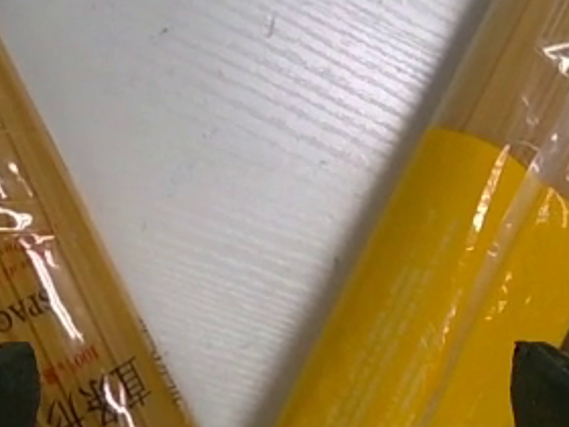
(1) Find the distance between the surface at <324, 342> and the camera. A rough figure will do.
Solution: About 255 millimeters.
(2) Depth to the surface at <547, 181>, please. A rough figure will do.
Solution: About 254 millimeters.
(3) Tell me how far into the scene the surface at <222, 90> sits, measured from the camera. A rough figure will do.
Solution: About 258 millimeters.
